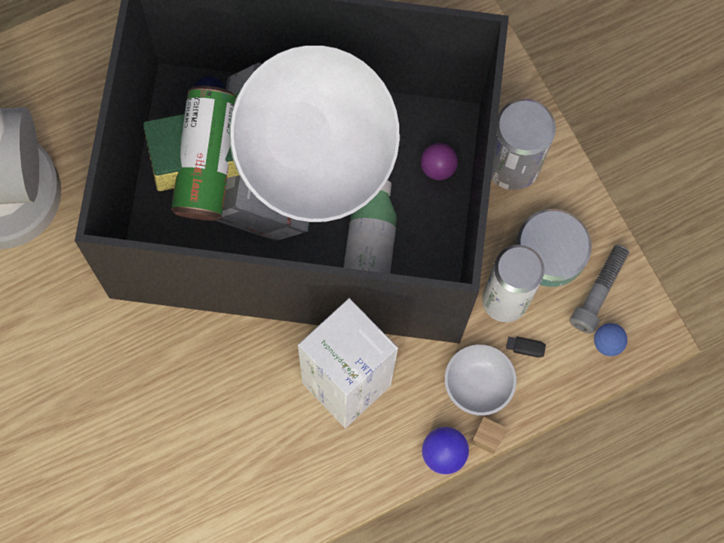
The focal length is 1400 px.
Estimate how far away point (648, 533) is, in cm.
234.0
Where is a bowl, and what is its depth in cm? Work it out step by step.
Position in the image: (314, 133)
Endpoints: (314, 46), (314, 221)
Size in pixels = 221 - 46 = 175 px
Real size: about 17.8 cm
Distance = focal length * real size / size in pixels = 1400 * 17.8 / 175 = 142.4 cm
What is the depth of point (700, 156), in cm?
252.9
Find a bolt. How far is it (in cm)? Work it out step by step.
Position in the image: (599, 292)
Endpoints: (579, 330), (621, 245)
Size in pixels = sqrt((621 - 579)^2 + (330 - 245)^2) = 95 px
Real size: about 10.8 cm
Distance = focal length * real size / size in pixels = 1400 * 10.8 / 95 = 159.2 cm
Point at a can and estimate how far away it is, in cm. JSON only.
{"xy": [521, 143], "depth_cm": 151.4}
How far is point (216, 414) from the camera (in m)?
1.549
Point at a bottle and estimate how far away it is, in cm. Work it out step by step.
Position in the image: (372, 234)
Endpoints: (350, 222), (395, 228)
Size in pixels = sqrt((395 - 350)^2 + (228 - 222)^2) = 45 px
Real size: about 5.1 cm
Distance = focal length * real size / size in pixels = 1400 * 5.1 / 45 = 158.7 cm
